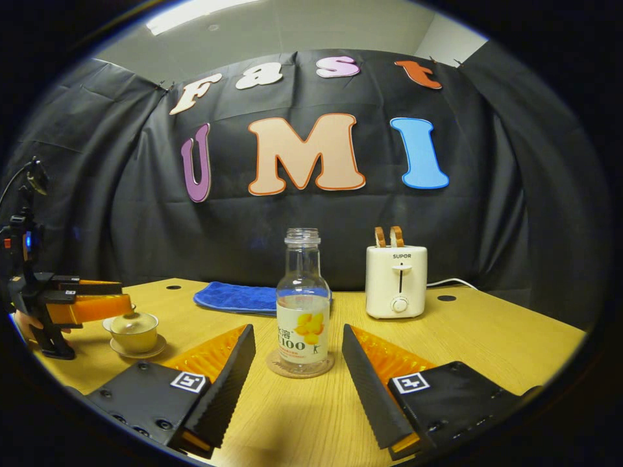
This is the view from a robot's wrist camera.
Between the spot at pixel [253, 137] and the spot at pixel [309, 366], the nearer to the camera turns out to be the spot at pixel [309, 366].
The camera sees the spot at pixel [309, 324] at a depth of 19 centimeters.
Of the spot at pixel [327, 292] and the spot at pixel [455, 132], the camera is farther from the spot at pixel [455, 132].
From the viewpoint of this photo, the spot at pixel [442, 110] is 54 centimeters away.
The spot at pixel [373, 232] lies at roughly 61 centimeters from the camera.
